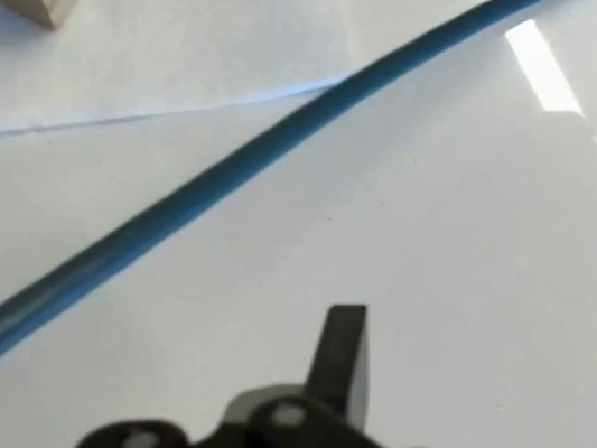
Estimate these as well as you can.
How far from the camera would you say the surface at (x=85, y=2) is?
~298 millimeters

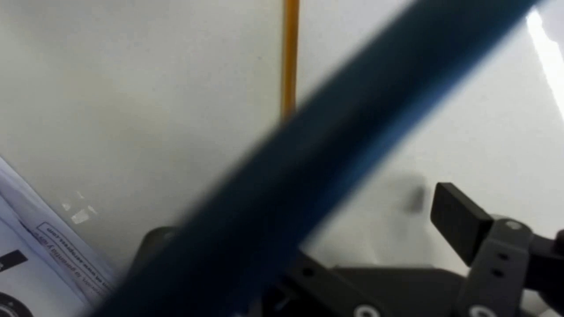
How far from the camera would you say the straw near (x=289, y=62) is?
~149 millimeters

